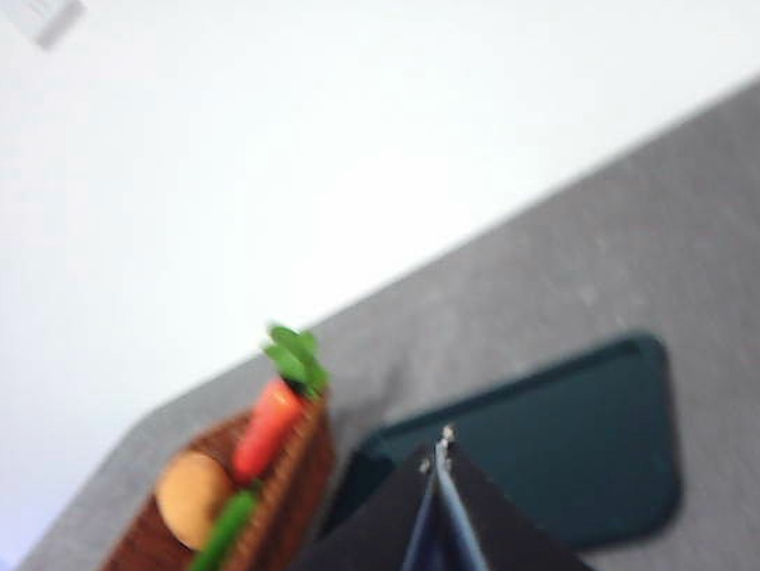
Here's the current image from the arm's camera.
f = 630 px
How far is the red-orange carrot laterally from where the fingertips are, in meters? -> 0.130 to the left
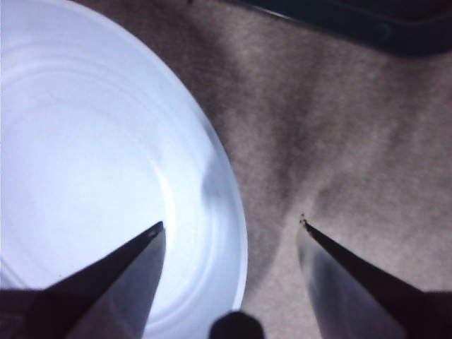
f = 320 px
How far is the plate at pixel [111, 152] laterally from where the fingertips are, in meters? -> 0.059 to the left
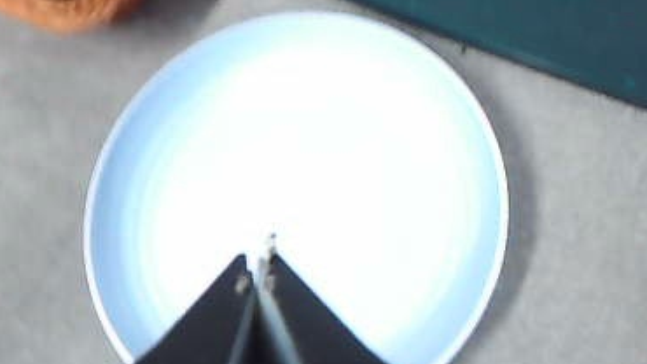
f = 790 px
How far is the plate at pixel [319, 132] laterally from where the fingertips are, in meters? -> 0.032 to the right
